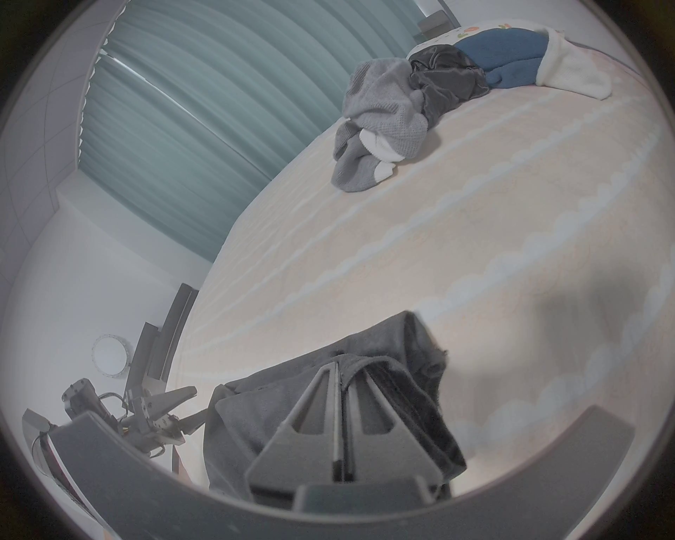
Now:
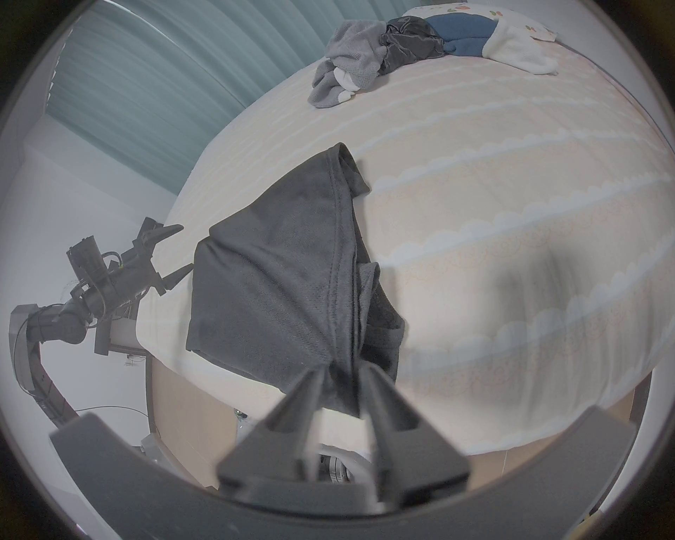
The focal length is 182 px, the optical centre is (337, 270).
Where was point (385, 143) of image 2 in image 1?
[502, 299]
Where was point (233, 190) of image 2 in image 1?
[250, 309]
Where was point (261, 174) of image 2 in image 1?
[280, 301]
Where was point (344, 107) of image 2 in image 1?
[386, 190]
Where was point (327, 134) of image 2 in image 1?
[372, 248]
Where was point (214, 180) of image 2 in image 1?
[234, 276]
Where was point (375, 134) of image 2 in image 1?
[472, 266]
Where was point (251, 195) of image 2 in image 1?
[268, 336]
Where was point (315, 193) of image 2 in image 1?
hidden
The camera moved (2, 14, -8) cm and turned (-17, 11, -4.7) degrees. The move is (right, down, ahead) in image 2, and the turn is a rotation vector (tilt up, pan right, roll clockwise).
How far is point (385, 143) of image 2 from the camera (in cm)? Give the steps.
Same point in image 1: (502, 299)
Lens distortion: too large to triangulate
Estimated depth ≈ 17.8 cm
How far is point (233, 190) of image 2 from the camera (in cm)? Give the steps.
Same point in image 1: (250, 309)
Lens distortion: too large to triangulate
Estimated depth ≈ 33.8 cm
